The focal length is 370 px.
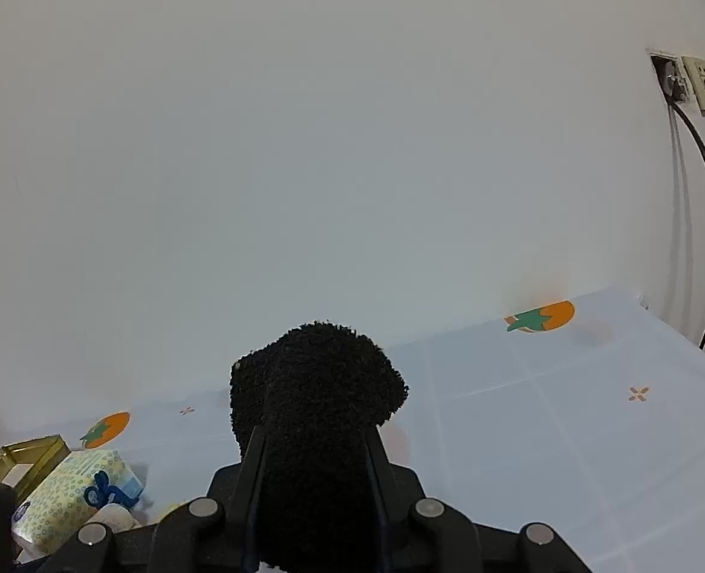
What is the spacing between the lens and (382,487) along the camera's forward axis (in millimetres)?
80

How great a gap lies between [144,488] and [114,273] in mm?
244

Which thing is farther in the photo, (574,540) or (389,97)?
(389,97)

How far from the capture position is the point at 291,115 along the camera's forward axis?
0.316 m

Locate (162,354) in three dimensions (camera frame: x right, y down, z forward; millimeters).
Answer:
(-230, 78, 404)

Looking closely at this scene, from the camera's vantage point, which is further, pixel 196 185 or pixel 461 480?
pixel 196 185

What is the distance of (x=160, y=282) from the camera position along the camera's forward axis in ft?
1.223

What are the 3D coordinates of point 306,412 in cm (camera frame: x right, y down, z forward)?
(-1.3, 3.7, 10.3)

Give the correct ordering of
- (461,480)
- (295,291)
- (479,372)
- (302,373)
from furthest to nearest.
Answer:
(295,291)
(479,372)
(461,480)
(302,373)

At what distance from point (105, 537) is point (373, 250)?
328 millimetres

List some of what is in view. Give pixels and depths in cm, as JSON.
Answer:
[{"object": "black fuzzy cloth", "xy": [314, 396], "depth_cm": 10.8}]

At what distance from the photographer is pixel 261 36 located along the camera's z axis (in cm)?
28.6

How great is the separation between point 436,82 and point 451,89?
15 millimetres

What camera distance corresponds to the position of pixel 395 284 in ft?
1.217

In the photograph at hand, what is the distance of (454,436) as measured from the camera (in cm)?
24.4

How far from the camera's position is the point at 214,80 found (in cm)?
30.1

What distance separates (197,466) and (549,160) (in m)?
0.451

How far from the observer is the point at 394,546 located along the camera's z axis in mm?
64
